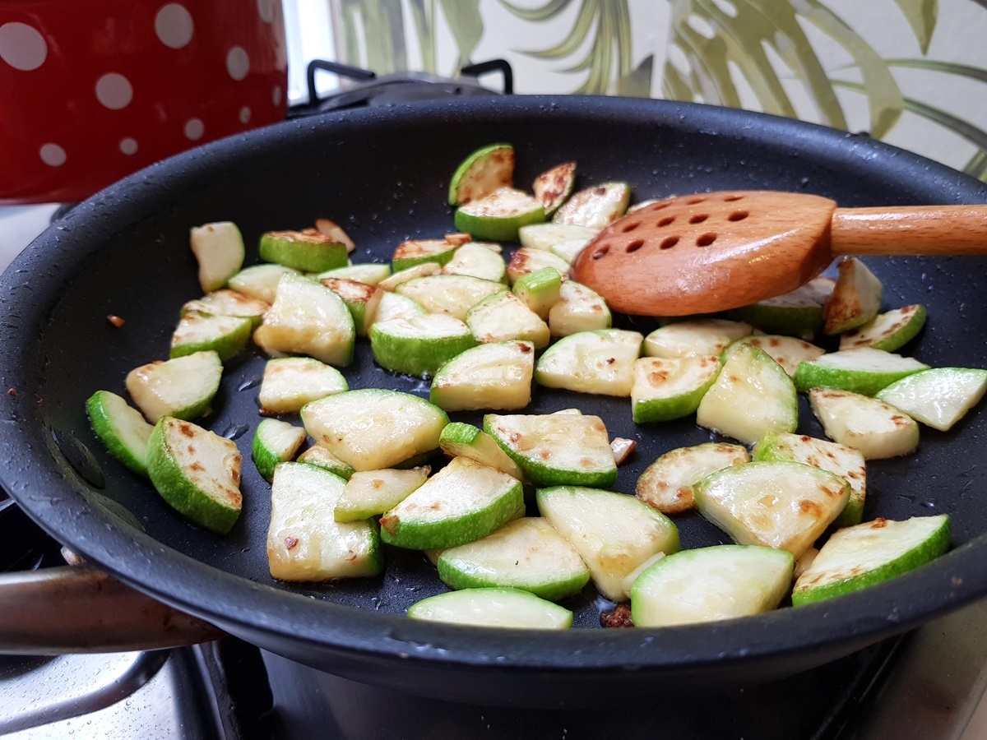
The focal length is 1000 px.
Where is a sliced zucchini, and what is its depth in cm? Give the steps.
Location: (493, 610)
Edges: (410, 606), (572, 613)
Span in the image = sqrt((572 - 410)^2 + (613 - 606)^2) = 162 px
Physical span ≈ 4.3 cm
Depth = focal length * physical span / span in the image = 1000 * 4.3 / 162 = 26.5 cm
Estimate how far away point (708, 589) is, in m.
0.260
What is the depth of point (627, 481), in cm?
33.6
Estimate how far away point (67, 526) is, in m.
0.242
